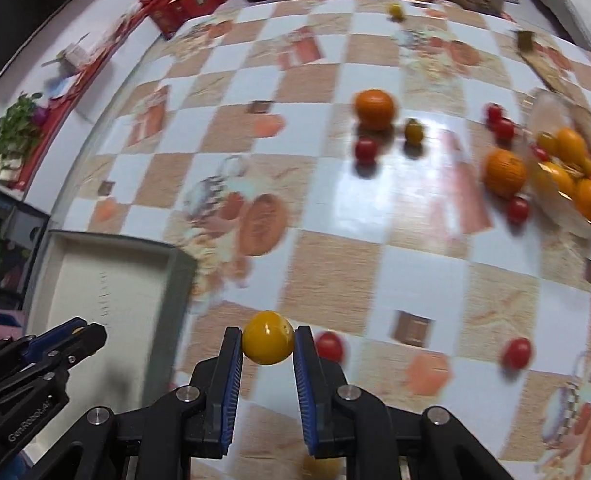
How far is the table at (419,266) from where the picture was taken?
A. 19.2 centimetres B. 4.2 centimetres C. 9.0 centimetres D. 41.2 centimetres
A.
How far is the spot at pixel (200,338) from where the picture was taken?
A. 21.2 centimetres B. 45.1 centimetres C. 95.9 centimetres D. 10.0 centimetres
A.
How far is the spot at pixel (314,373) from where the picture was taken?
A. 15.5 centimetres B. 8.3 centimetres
B.
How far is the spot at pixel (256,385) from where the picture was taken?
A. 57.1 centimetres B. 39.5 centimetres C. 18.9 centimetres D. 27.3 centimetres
C.
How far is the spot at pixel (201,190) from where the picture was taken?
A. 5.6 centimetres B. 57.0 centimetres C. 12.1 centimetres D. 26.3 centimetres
D.
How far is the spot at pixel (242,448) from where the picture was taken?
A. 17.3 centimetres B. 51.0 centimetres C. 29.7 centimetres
A.
